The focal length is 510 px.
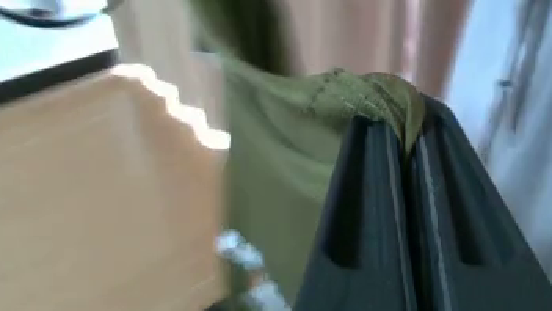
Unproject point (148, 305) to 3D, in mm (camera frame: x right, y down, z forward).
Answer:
(-263, 314, 1151)

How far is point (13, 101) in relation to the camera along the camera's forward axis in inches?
72.06

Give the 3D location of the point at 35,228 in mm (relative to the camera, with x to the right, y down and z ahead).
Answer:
(-581, 176, 1373)

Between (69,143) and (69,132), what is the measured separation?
0.184ft

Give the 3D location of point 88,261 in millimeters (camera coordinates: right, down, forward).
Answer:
(-421, 240, 1267)

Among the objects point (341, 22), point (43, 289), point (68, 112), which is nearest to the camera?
point (341, 22)

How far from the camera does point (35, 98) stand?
72.13 inches

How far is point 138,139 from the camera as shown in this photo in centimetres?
159.3

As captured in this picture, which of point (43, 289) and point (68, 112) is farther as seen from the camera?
point (68, 112)

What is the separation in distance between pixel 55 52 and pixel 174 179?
35.70 inches

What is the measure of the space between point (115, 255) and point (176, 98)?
44.7 centimetres

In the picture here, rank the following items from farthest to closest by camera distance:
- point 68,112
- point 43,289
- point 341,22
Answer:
point 68,112
point 43,289
point 341,22

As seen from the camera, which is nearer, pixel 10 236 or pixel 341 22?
pixel 341 22

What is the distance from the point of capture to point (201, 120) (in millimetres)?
1454

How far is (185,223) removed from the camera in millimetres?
1312

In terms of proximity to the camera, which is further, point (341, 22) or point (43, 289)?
point (43, 289)

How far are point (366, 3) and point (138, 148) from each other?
989 mm

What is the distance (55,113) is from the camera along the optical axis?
5.721 ft

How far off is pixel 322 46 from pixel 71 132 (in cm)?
105.3

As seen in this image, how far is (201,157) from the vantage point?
4.898 ft

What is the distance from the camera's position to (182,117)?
1.578 metres

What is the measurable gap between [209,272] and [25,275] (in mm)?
417

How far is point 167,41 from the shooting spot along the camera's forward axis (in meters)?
1.320
